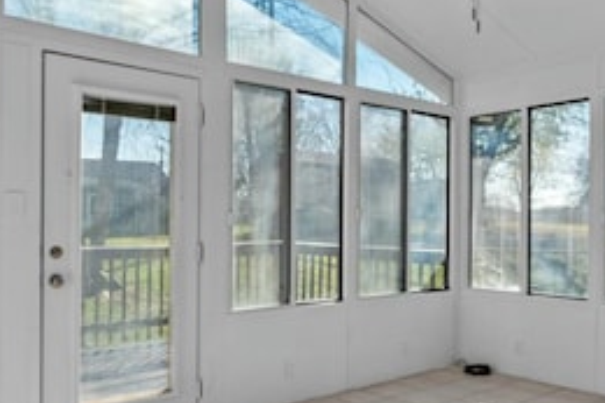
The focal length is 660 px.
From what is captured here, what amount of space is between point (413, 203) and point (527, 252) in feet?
3.21

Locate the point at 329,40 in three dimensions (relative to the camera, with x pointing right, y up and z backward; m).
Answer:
(0.19, 1.17, -4.89)

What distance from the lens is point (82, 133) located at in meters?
3.60

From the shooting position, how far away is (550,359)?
202 inches

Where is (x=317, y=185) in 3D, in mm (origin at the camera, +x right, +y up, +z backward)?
(100, 110, -4770)

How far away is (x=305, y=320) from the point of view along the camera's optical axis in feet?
15.1

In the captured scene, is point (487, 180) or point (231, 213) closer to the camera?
point (231, 213)

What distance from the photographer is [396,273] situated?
17.5 ft

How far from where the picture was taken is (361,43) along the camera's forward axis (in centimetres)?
511

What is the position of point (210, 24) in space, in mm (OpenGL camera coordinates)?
(-584, 1101, -4160)

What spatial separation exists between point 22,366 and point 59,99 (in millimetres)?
1420

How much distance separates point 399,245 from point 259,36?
6.65 ft

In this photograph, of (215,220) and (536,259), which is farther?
(536,259)

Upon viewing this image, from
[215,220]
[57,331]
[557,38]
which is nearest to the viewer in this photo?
[57,331]

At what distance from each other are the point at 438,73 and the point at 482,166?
880 mm

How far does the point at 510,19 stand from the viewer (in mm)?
4818

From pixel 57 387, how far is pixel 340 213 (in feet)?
7.65

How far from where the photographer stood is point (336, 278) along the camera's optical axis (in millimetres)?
4866

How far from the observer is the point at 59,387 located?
3.46 meters

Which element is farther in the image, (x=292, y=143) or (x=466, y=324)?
(x=466, y=324)

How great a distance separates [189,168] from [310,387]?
180cm

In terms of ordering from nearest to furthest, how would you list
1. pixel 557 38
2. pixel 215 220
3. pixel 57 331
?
pixel 57 331, pixel 215 220, pixel 557 38

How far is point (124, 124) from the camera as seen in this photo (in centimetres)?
378
